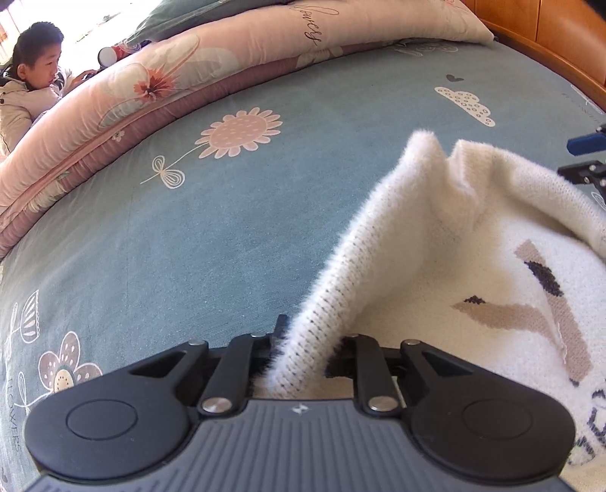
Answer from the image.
Which is closer to the camera if you compare pixel (304, 140) and pixel (367, 74)?
=> pixel (304, 140)
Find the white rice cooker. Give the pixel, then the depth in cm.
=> white rice cooker not found
